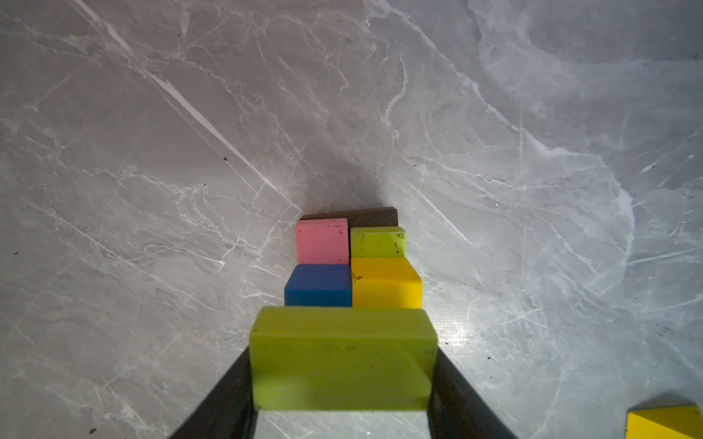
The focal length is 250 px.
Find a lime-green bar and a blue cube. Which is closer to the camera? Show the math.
Lime-green bar: at (342, 359), depth ≈ 7.9 cm
Blue cube: at (319, 284), depth ≈ 11.0 cm
Compare the depths: 7.9 < 11.0
Closer to the camera: lime-green bar
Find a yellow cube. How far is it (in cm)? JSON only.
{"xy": [383, 282], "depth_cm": 10.5}
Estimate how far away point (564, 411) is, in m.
0.199
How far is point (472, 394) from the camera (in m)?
0.068
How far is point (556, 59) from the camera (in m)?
0.161
